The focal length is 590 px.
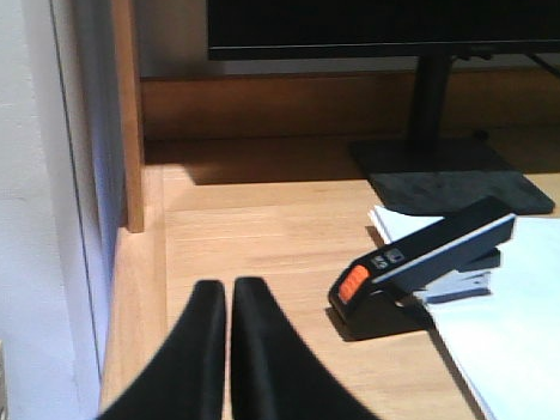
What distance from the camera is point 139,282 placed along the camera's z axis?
1.615 ft

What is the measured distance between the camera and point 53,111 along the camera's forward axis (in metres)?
0.53

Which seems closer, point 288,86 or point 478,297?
point 478,297

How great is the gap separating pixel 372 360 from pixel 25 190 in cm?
32.1

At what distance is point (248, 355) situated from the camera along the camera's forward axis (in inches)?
3.51

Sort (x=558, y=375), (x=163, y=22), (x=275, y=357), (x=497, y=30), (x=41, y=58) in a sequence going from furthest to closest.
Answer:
(x=163, y=22) > (x=497, y=30) > (x=41, y=58) > (x=558, y=375) > (x=275, y=357)

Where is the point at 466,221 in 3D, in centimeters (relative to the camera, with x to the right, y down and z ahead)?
(13.8, 0.8, 45.5)

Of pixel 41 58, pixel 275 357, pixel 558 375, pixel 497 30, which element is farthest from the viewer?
pixel 497 30

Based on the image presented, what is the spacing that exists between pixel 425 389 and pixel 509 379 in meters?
0.06

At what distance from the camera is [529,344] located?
451mm

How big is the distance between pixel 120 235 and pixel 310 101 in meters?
0.32

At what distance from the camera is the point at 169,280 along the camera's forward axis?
49.9 cm

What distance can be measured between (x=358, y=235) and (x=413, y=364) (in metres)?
0.17

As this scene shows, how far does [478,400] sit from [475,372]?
0.03 meters

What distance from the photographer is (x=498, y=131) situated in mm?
812

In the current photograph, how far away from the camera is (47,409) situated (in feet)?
2.07

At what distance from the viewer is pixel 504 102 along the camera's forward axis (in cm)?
80.4

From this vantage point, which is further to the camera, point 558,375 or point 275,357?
point 558,375

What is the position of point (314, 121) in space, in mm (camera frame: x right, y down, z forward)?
(45, -114, 762)

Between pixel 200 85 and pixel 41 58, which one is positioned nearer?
pixel 41 58

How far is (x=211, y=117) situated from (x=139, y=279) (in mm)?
297

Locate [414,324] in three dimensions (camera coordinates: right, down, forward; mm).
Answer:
(100, 85, 458)

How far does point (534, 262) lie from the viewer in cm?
54.4
